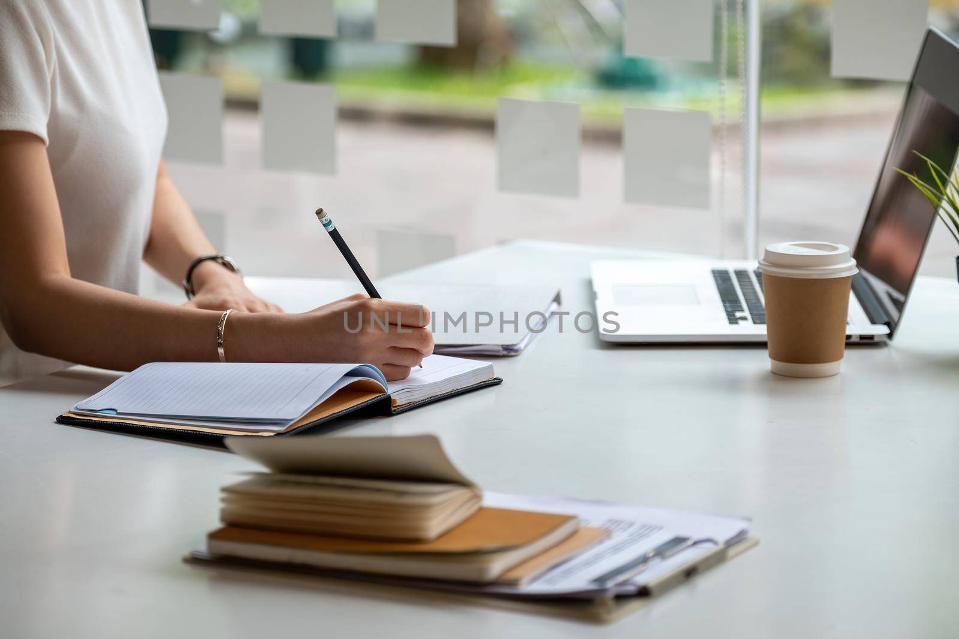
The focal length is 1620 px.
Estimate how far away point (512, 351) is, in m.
1.399
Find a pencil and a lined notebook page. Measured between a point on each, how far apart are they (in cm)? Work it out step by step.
Pencil: pixel (347, 255), depth ≈ 131.4 cm
Lined notebook page: pixel (220, 391), depth ≈ 120.0 cm
Offset in the image plane ≈ 13.5 cm
Depth offset = 131.4 − 120.0 = 11.4 cm
Total distance = √(offset in the image plane² + depth offset²) = √(13.5² + 11.4²) = 17.7 cm
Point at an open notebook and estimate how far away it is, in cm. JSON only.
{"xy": [264, 394], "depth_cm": 118.2}
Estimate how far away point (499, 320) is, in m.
1.474
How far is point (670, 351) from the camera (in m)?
1.409
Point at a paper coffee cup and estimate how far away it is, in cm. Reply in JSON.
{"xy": [807, 306], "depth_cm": 129.1}
